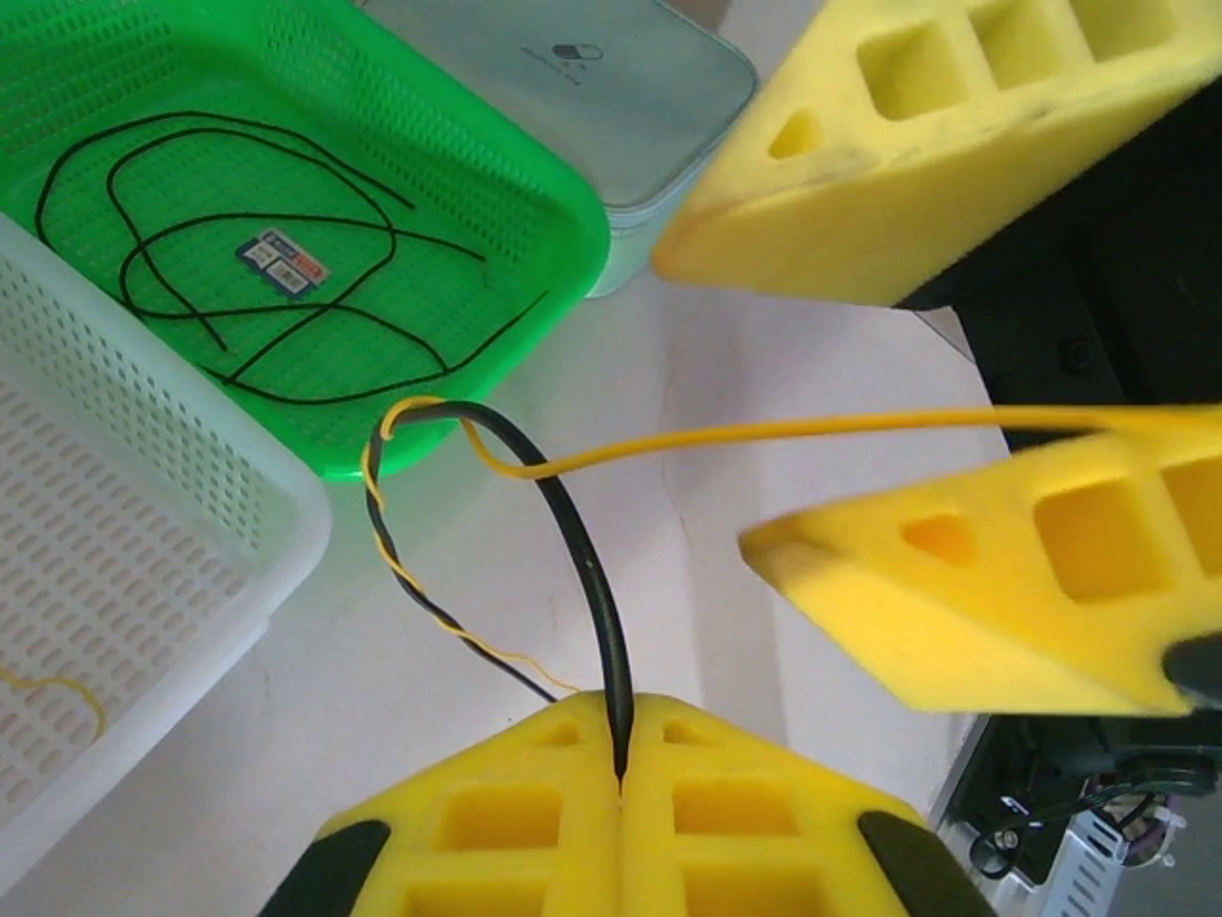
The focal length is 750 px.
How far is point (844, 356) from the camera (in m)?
0.610
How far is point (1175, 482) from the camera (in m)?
0.069
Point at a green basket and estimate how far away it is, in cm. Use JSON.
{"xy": [176, 132], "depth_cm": 52.0}
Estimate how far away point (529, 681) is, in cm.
43.7
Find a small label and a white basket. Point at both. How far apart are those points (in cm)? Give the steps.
Small label: pixel (273, 256), depth ≈ 50.2 cm
White basket: pixel (163, 524), depth ≈ 41.5 cm
Difference in the image plane ≈ 17.4 cm
Depth difference = 50.2 - 41.5 = 8.7 cm
Total distance = √(difference in the image plane² + depth difference²) = √(17.4² + 8.7²) = 19.5 cm
